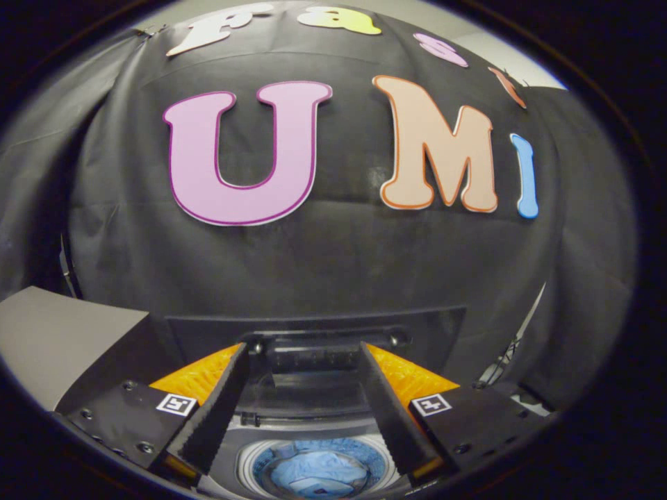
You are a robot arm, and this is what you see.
The dark lid located at (423, 329) and the black cloth wall located at (319, 264): which is further from the camera?
Answer: black cloth wall
Let me know the depth of point (151, 260). Report lengths in centimetres.
Answer: 35.8
What's the depth to point (147, 378) in centimetres?
Answer: 13.9
So how far away from us is point (226, 110) in this picture in centimetres?
Answer: 28.7
How far would I have to move to get from the dark lid located at (423, 329) to the black cloth wall located at (319, 264) in a straight line in centimetres?
Answer: 21.8
Is point (497, 245) or point (463, 150) the nearer one?
Answer: point (463, 150)
Work out whether point (465, 261) or point (235, 174) is the more distant one.
Answer: point (465, 261)
